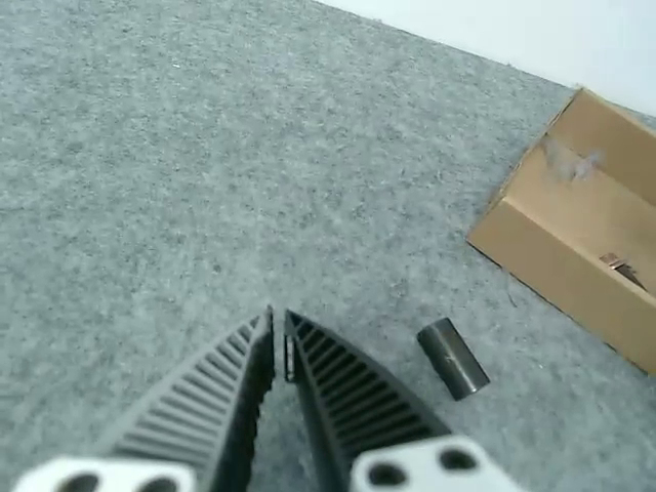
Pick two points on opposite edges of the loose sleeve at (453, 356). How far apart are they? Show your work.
Real size ≈ 1.6 cm
Opposite edges: (435, 369), (468, 347)
Apparent size = √((468 - 435)² + (369 - 347)²) = 40 px
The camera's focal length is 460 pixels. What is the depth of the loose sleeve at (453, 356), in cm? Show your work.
Distance from the camera = focal length × real size / apparent size = 460 × 1.6 / 40 = 18.4 cm
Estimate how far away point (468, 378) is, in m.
0.193
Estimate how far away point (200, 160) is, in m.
0.219
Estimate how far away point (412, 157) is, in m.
0.265
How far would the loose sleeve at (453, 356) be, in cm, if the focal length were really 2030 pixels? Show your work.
Distance from the camera = focal length × real size / apparent size = 2030 × 1.6 / 40 = 81.2 cm
